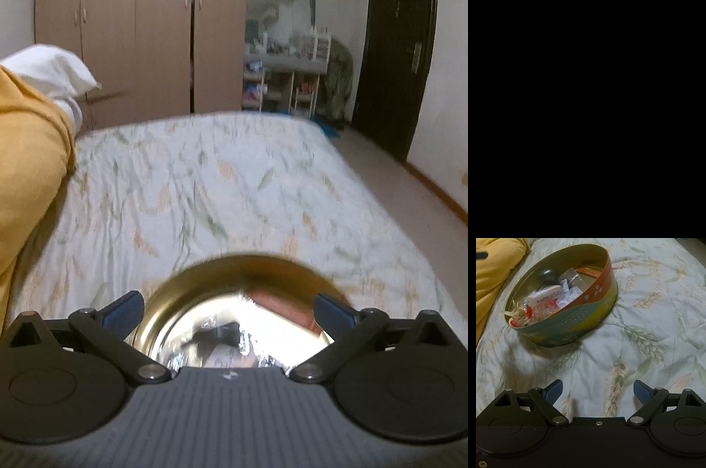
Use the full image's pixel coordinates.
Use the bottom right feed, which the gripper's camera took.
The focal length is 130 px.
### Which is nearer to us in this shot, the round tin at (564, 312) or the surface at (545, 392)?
the surface at (545, 392)

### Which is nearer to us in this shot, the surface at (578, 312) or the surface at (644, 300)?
the surface at (578, 312)

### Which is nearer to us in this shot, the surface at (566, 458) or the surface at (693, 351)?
the surface at (566, 458)

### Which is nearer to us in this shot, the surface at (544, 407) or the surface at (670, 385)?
the surface at (544, 407)

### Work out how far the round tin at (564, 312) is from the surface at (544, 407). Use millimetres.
about 124 mm

